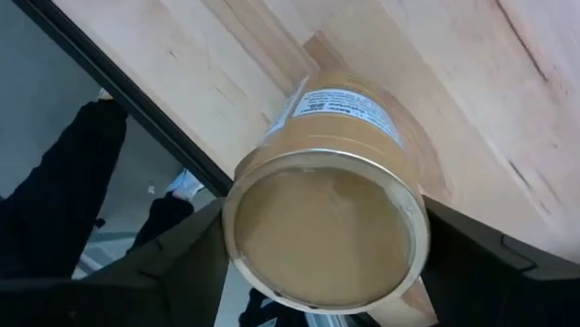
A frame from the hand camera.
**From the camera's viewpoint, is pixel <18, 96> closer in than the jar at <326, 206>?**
no

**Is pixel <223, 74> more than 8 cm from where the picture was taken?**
yes

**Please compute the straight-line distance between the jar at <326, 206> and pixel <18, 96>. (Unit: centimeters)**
The distance is about 155.9 cm.

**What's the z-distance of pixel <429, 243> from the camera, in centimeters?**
Estimated at 8.4 cm.

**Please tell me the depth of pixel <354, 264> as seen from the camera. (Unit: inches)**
3.7 in, roughly.

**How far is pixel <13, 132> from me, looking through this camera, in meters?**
I'd say 1.306 m.

